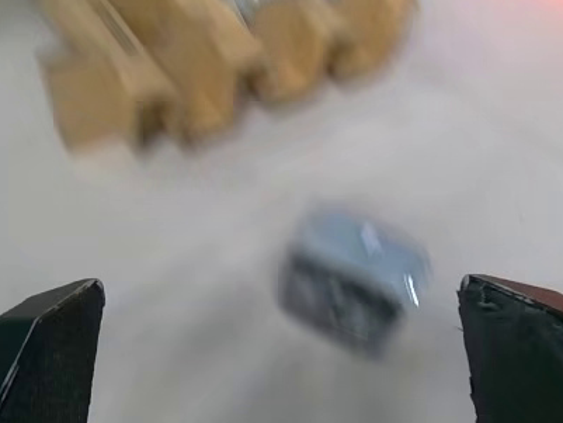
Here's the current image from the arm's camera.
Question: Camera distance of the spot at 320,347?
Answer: About 0.189 metres.

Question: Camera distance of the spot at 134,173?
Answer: About 0.228 metres.

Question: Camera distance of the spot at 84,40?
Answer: About 0.232 metres.

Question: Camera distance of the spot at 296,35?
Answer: About 0.246 metres.

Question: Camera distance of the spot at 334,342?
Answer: About 0.191 metres.

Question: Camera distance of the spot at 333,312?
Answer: About 0.186 metres.

